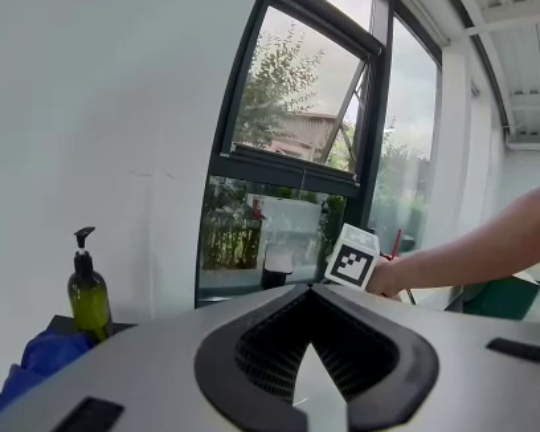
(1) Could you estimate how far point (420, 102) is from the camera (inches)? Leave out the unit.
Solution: 48.1
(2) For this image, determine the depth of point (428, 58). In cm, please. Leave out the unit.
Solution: 115.3
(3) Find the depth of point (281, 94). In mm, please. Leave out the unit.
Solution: 775
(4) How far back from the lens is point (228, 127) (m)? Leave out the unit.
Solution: 0.653
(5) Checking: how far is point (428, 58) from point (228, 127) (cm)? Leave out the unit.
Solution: 203.3
